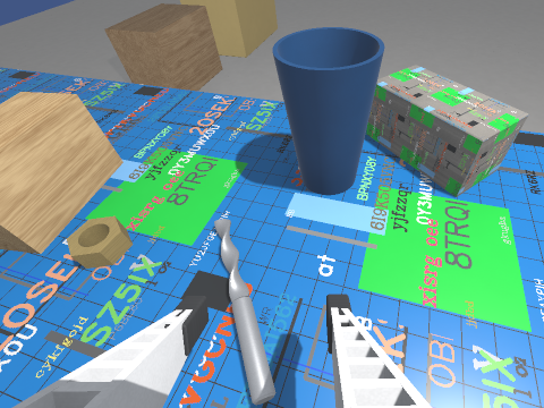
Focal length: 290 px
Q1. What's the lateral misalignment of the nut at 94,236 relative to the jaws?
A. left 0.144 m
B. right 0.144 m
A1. A

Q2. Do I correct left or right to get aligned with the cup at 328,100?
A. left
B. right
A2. B

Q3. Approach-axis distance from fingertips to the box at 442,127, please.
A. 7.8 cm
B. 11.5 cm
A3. B

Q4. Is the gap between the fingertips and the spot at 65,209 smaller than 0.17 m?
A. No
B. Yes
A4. A

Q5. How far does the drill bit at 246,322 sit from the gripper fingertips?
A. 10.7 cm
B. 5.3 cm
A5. B

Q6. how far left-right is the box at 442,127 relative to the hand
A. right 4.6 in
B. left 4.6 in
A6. A

